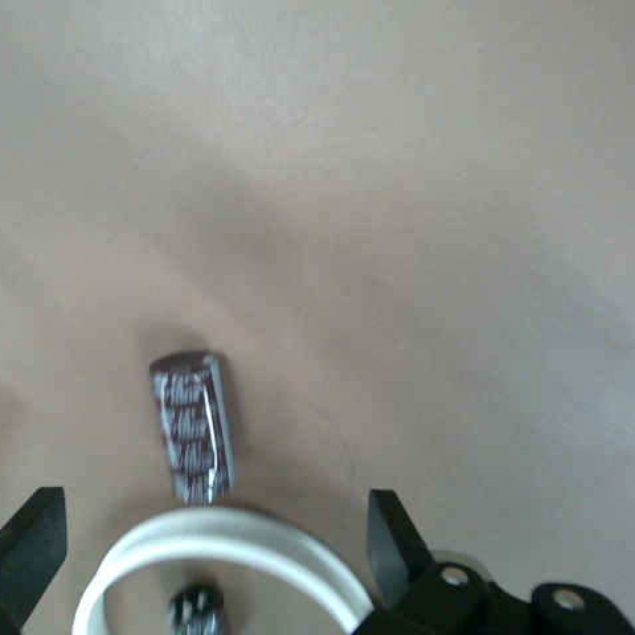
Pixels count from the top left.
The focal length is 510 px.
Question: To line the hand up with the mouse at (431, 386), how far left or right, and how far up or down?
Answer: I can't find the mouse in this picture.

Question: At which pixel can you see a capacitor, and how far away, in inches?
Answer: (192, 423), 8.5in

